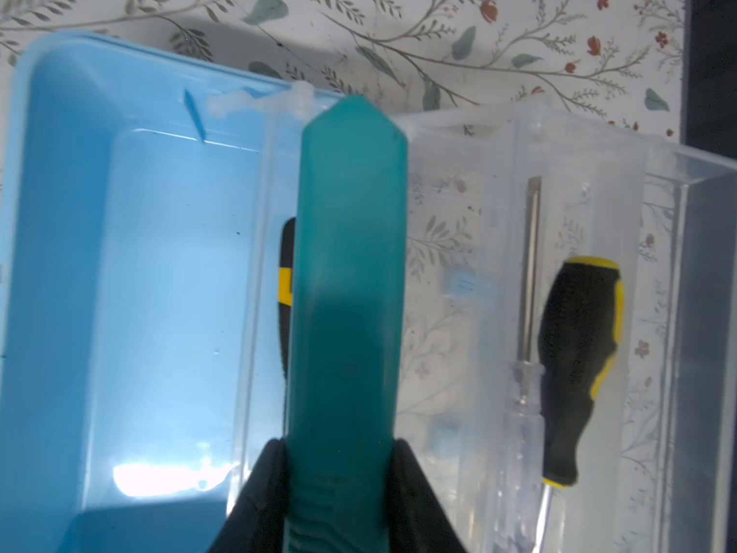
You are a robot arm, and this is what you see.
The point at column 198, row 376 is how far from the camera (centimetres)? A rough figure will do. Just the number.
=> 20
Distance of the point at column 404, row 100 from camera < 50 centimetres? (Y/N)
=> Y.
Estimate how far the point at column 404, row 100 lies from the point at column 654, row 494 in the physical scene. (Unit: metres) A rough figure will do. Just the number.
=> 0.40
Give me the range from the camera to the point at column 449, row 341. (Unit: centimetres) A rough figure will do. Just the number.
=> 26
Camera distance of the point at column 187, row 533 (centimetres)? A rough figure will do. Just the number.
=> 20
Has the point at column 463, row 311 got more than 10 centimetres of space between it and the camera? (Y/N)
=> Y.
